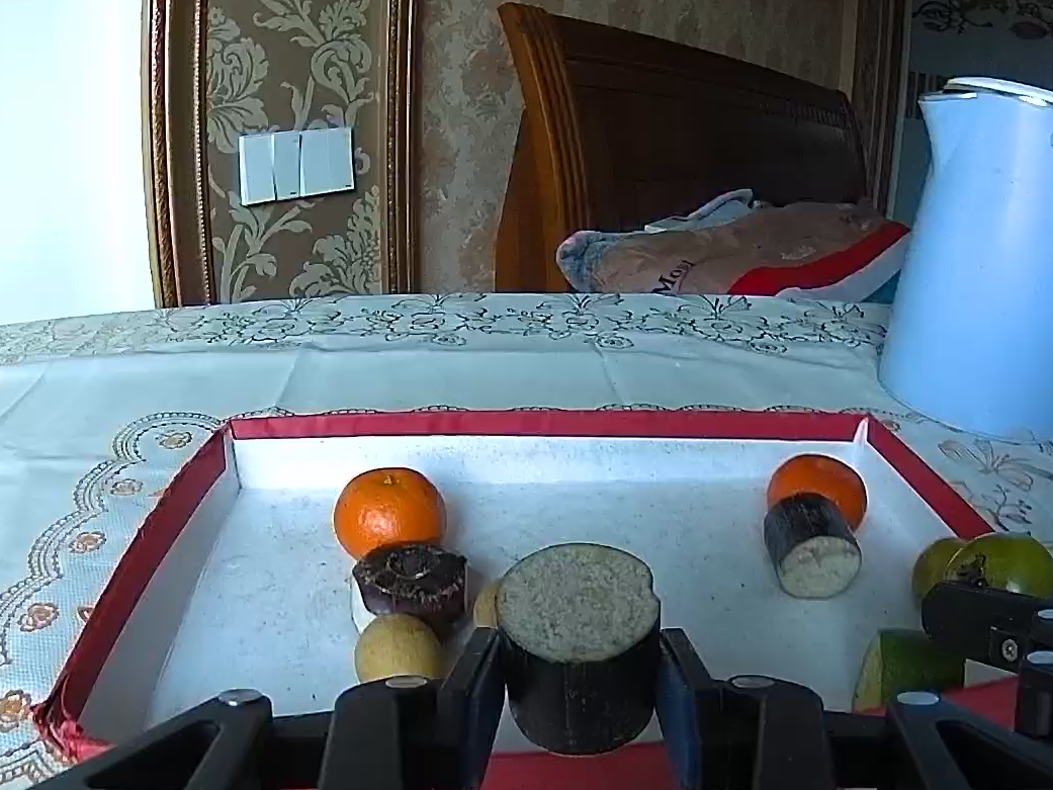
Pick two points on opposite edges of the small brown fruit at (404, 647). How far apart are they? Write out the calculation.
Real size ≈ 2.7 cm
Edge pixels: (354, 649), (444, 646)
Size in the image = sqrt((444 - 354)^2 + (649 - 646)^2) = 90 px
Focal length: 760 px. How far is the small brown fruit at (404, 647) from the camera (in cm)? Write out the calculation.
Distance from the camera = focal length * real size / size in the image = 760 * 2.7 / 90 = 22.8 cm
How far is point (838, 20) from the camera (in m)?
2.295
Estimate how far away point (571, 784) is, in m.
0.183
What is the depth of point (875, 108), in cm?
275.8
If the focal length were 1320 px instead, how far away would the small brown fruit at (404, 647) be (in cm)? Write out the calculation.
Distance from the camera = focal length * real size / size in the image = 1320 * 2.7 / 90 = 39.6 cm
